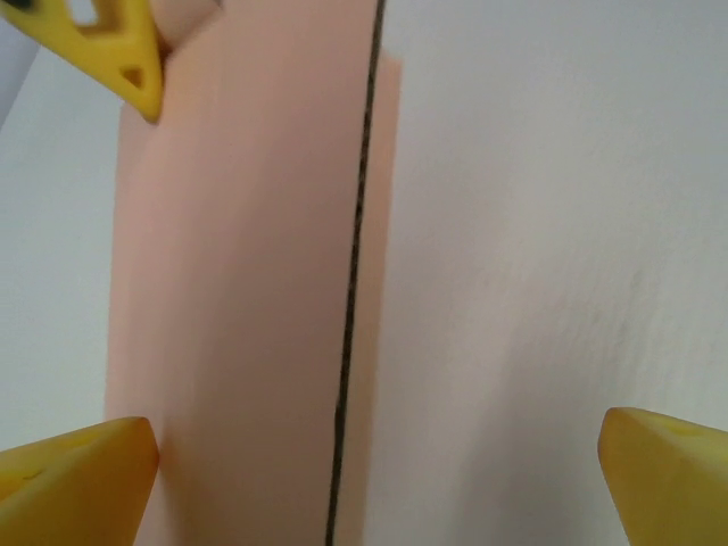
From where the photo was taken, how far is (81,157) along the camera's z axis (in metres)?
0.345

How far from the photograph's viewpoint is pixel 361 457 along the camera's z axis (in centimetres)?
18.4

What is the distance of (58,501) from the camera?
6.8 centimetres

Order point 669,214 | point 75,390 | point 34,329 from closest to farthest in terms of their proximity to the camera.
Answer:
1. point 669,214
2. point 75,390
3. point 34,329

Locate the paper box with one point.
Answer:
(239, 296)

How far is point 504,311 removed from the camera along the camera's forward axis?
6.91 inches

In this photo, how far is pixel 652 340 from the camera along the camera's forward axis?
151 millimetres

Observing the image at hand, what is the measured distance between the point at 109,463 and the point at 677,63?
0.224 m

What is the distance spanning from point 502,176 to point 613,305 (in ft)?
0.225

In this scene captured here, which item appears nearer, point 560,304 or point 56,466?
point 56,466

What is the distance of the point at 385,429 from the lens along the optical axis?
18.3 cm

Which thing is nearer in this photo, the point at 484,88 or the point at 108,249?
the point at 484,88

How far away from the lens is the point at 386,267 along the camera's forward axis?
0.203 metres

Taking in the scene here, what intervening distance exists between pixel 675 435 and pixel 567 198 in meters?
0.119

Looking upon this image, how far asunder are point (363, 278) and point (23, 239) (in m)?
0.306

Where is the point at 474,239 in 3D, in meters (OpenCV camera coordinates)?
(0.048, -0.014, 0.189)

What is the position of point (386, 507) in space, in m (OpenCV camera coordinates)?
(0.010, 0.092, 0.174)

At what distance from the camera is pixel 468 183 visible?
197mm
